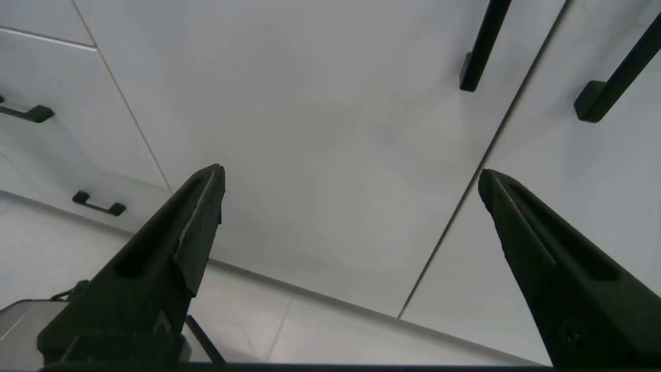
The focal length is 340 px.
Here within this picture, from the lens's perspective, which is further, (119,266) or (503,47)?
(503,47)

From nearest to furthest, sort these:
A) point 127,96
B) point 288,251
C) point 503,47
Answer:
point 503,47 → point 127,96 → point 288,251

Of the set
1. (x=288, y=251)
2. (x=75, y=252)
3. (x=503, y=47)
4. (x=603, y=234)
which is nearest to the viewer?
(x=503, y=47)

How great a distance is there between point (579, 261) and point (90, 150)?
591 millimetres

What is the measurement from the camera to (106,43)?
1.083 ft

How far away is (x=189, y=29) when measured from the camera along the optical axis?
28.7 centimetres

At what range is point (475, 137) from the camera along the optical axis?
0.27 m

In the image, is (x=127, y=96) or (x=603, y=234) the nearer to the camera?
(x=603, y=234)

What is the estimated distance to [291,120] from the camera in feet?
1.06

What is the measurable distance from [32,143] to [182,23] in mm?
436

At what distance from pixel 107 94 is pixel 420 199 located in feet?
1.22

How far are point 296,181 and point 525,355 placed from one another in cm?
42.6

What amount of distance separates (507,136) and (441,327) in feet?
1.19

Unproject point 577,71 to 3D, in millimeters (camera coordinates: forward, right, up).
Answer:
(212, 158, 72)

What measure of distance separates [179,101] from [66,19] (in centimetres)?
12.2

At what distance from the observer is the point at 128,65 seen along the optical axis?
0.34 metres

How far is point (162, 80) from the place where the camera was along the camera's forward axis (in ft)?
1.13

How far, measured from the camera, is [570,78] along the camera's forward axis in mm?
216

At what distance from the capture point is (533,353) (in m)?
0.48

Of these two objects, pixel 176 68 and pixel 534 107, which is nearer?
pixel 534 107

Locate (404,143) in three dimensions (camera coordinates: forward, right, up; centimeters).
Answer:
(29.8, 6.7, 3.8)

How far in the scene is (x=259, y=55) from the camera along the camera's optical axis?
284mm

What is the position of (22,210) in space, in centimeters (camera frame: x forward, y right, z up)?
(80.8, -73.8, -5.8)
